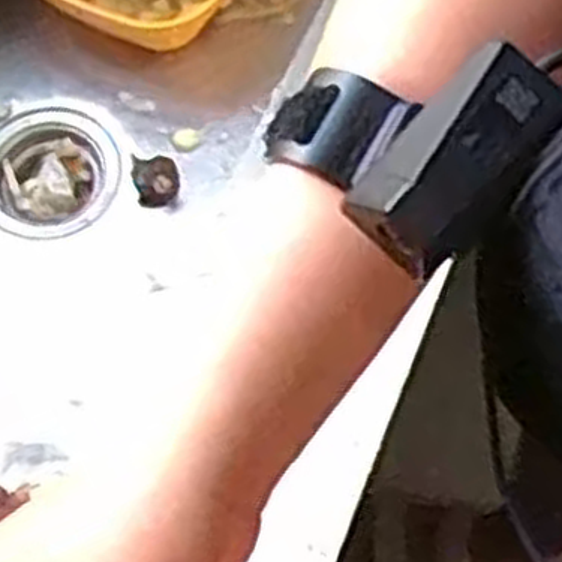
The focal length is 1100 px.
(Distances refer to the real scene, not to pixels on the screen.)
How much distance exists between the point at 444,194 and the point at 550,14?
0.311ft

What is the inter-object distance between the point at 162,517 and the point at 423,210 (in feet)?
0.374

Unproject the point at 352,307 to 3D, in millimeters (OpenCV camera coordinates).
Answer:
(22, 8, 347)

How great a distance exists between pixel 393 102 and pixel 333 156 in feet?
0.085

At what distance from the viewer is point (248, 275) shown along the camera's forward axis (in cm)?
80.7

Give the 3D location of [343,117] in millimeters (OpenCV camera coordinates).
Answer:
(20, -52, 348)

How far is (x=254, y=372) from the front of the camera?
335mm

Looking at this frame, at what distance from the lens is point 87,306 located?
777mm

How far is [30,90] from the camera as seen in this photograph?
0.849 m

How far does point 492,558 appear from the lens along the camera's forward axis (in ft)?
4.046

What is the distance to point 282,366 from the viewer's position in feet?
1.113

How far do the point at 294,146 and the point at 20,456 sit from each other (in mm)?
442

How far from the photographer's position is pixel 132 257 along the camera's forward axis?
2.614 ft

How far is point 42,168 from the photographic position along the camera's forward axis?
0.840 meters

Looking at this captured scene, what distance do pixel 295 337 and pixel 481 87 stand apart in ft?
0.305

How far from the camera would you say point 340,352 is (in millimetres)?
349

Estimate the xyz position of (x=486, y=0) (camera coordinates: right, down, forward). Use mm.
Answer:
(67, -91, 353)
